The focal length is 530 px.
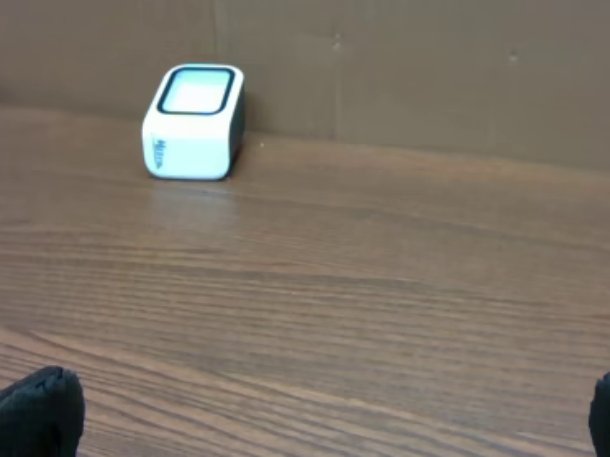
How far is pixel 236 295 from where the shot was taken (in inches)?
15.75

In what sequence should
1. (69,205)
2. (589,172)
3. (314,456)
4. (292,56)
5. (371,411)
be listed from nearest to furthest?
(314,456) → (371,411) → (69,205) → (589,172) → (292,56)

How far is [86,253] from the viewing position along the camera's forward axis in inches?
17.78

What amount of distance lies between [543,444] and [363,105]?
424mm

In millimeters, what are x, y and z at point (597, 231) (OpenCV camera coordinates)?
(262, 3, 459)

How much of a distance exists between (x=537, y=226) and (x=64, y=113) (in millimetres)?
621

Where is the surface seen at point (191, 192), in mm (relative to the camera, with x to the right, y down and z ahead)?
(-112, -37, 538)

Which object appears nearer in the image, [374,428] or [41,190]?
[374,428]

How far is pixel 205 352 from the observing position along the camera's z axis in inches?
13.82

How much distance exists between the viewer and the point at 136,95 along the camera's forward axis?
0.708 meters

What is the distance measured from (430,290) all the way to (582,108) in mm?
298

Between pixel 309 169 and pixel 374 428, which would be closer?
pixel 374 428

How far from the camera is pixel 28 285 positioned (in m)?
0.417

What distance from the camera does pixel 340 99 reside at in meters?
0.618

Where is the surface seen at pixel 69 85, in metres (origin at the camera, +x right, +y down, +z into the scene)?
(-0.320, -0.196, 0.737)

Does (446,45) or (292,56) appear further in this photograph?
(292,56)

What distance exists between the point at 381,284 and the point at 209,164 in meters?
0.234

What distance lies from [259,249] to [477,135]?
0.297m

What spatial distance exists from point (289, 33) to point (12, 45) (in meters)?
0.405

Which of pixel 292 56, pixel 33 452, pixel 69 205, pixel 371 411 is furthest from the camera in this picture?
pixel 292 56

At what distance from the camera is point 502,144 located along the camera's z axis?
583 mm

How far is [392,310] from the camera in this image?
0.380 metres

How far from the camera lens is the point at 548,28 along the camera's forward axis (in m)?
0.507
